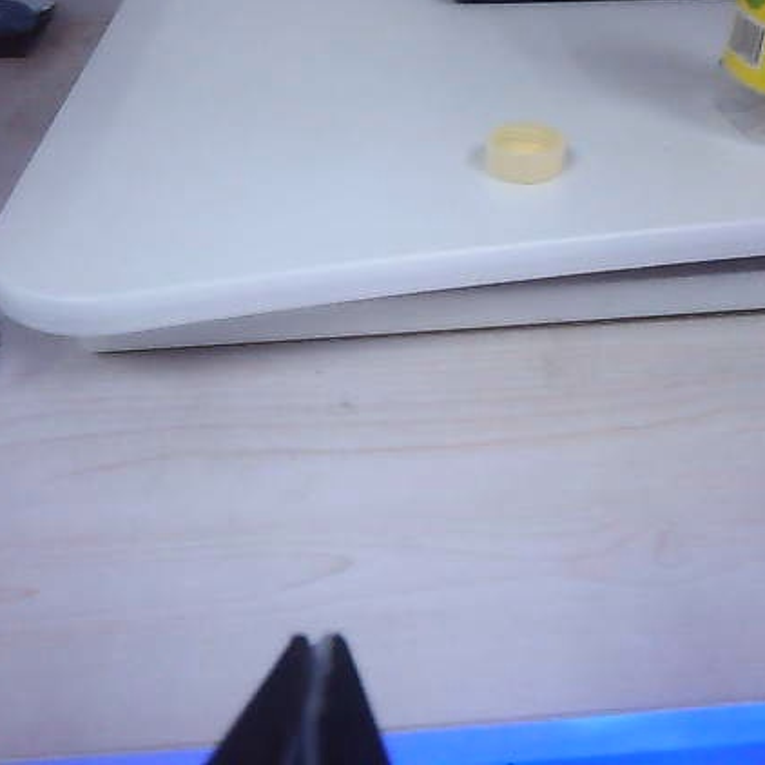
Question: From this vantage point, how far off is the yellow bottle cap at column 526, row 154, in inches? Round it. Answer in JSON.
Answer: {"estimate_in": 13}

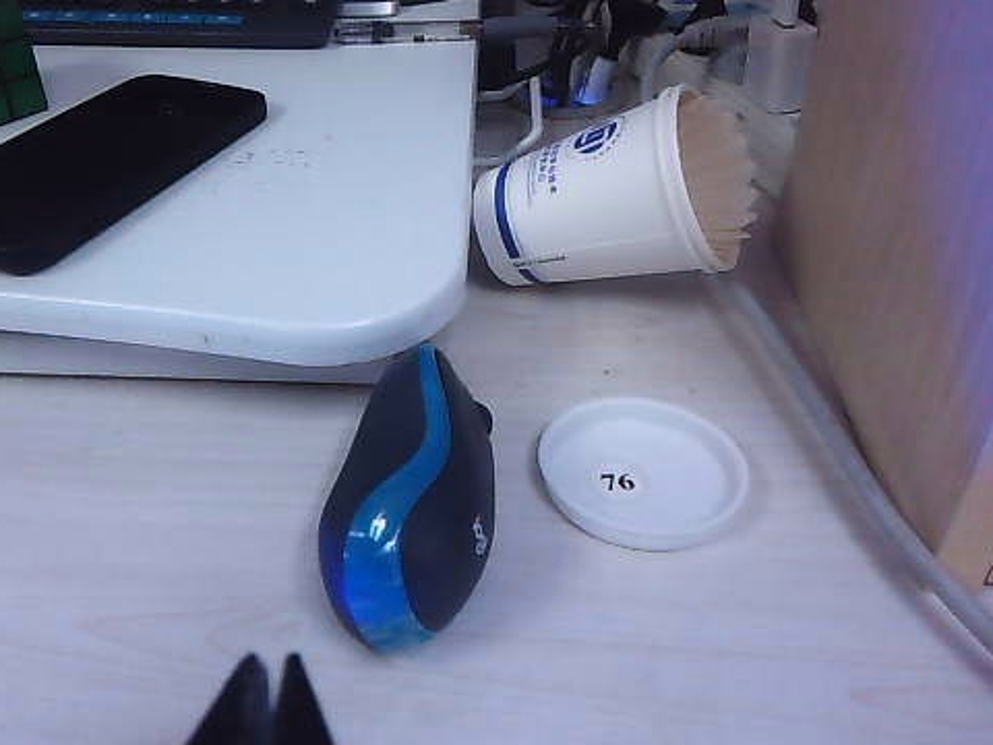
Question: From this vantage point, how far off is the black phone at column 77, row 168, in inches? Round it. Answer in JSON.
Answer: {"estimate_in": 15}

